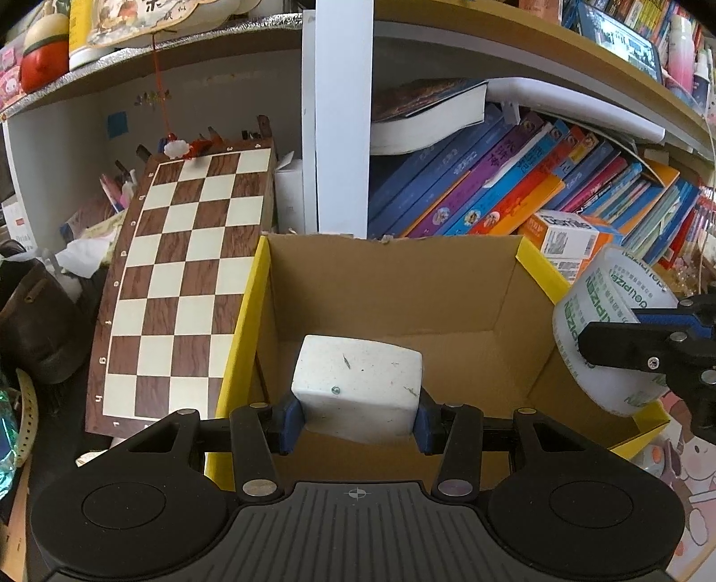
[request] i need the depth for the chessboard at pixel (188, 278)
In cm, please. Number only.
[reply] 23.8
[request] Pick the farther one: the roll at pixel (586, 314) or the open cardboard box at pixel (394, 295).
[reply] open cardboard box
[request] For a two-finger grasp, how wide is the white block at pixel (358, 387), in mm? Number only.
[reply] 49
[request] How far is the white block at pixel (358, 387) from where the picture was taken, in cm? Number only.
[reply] 12.5
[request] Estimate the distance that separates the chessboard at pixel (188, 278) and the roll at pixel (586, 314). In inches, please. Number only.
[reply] 10.4
